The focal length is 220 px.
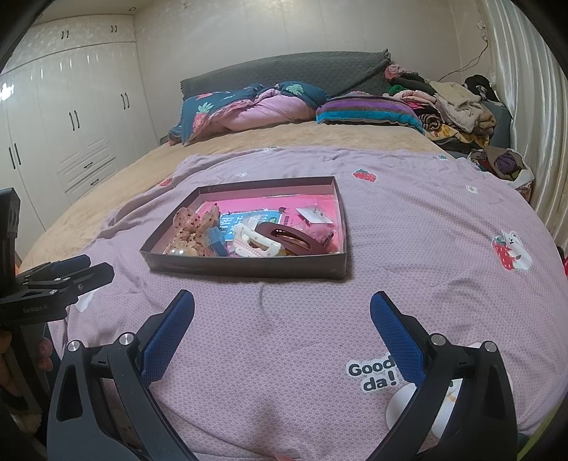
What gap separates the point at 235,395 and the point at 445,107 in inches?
74.79

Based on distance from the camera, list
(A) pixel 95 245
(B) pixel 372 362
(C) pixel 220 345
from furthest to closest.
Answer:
(A) pixel 95 245 → (C) pixel 220 345 → (B) pixel 372 362

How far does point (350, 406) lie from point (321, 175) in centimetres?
45.8

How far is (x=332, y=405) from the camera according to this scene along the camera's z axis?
13.9 centimetres

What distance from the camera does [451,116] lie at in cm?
106.6

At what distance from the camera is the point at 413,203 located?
34.9cm

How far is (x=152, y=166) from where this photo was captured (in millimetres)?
996

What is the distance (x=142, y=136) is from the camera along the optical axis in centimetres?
222.3

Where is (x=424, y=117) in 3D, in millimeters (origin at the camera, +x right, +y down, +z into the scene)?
(1012, -822, 1138)

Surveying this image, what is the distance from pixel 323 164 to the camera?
1.816ft

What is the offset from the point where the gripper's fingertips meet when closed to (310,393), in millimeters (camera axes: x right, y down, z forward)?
(24, 104, 23)

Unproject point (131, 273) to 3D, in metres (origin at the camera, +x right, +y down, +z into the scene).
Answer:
(-0.255, 0.069, 0.300)

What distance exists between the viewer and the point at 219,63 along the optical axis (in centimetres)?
179.5

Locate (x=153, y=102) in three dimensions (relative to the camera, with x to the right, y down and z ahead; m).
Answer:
(-1.702, -1.732, 2.137)

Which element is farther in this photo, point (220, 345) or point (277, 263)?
point (277, 263)

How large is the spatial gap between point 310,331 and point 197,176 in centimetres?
55.7

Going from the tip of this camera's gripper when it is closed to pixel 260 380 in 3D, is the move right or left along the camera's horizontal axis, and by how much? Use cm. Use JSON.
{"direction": "left", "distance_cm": 2.1}

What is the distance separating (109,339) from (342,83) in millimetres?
2206

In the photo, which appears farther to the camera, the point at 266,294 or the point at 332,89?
the point at 332,89

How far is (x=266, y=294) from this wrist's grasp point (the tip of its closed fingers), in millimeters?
127

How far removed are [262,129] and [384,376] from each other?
4.399 ft

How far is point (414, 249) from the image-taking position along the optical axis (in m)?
0.261

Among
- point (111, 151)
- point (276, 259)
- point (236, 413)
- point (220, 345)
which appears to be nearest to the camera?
point (236, 413)

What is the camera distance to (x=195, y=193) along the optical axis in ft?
1.501

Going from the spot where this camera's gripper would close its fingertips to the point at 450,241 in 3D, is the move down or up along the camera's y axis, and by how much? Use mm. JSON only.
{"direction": "up", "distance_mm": 24}

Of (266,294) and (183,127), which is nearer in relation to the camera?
(266,294)

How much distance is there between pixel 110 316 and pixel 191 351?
0.538 ft
